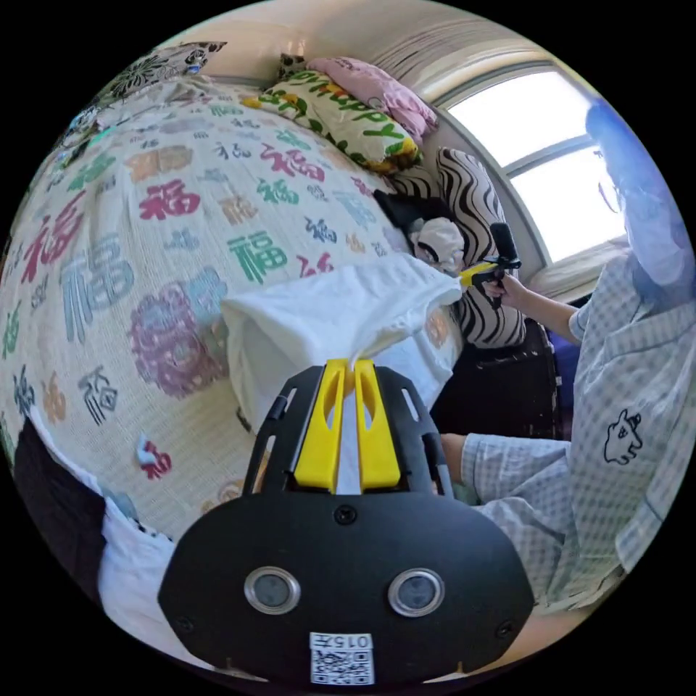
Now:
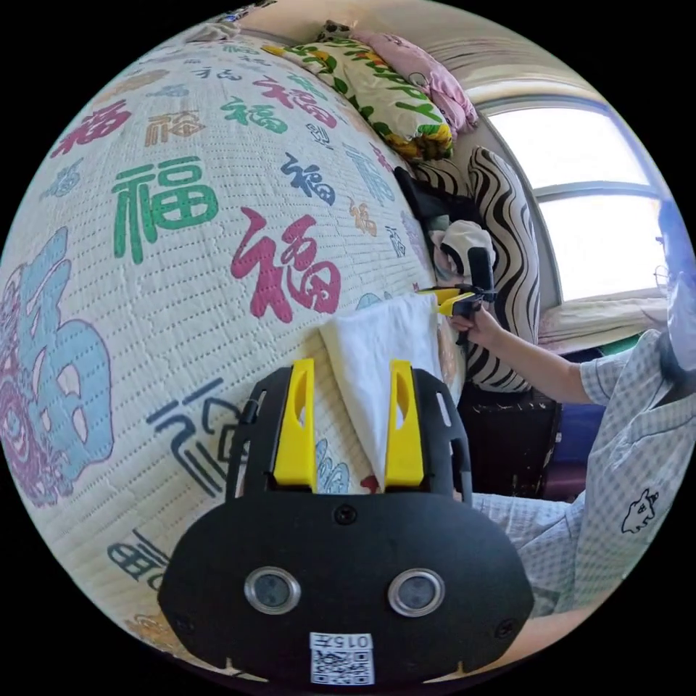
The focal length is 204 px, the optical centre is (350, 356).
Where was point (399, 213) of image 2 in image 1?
[381, 229]
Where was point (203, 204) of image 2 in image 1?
[279, 256]
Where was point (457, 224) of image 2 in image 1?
[428, 223]
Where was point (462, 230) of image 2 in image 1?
[432, 227]
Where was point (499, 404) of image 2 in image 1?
[497, 358]
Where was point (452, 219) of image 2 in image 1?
[425, 220]
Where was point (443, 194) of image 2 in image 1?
[417, 200]
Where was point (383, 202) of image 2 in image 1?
[367, 226]
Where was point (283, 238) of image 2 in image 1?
[318, 267]
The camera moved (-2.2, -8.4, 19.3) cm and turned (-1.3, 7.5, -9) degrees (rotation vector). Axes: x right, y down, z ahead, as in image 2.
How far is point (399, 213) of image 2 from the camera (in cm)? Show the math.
In image 1: (381, 229)
Lens distortion: too large to triangulate
Depth ≈ 36.7 cm
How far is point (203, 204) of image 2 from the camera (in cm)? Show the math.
In image 1: (279, 256)
Lens distortion: too large to triangulate
Depth ≈ 10.4 cm
